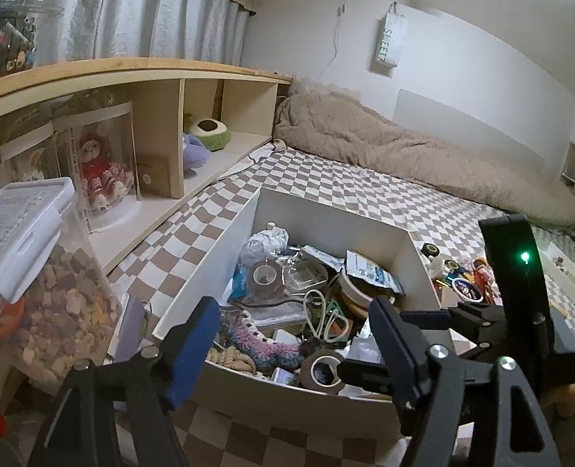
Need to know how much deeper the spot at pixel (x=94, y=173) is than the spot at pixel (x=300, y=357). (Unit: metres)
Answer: 0.141
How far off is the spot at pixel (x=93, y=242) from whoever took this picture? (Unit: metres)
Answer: 0.343
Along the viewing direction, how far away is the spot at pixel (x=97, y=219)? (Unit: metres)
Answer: 0.369
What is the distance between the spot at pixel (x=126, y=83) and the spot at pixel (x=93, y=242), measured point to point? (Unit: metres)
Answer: 0.291
